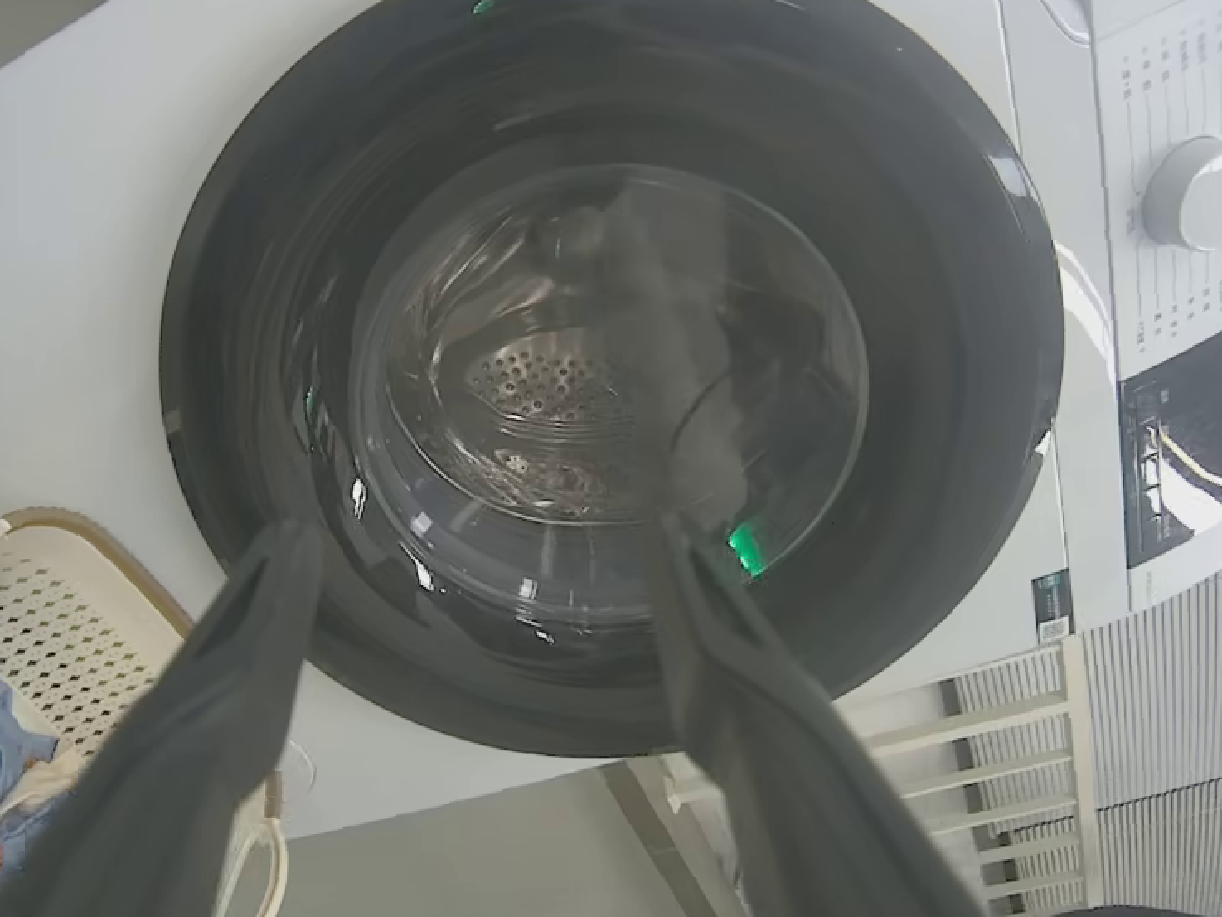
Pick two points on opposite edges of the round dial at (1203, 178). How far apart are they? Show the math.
Real size ~ 5.6 cm
Endpoints: (1192, 250), (1211, 137)
Apparent size = sqrt((1211 - 1192)**2 + (250 - 137)**2) = 115 px
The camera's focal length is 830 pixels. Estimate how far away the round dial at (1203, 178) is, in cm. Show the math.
Distance = focal length * real size / apparent size = 830 * 5.6 / 115 = 40.4 cm
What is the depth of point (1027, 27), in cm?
37.6
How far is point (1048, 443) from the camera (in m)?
0.485
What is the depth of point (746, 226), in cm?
42.6
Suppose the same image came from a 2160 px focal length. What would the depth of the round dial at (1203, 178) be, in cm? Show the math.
Distance = focal length * real size / apparent size = 2160 * 5.6 / 115 = 105.2 cm
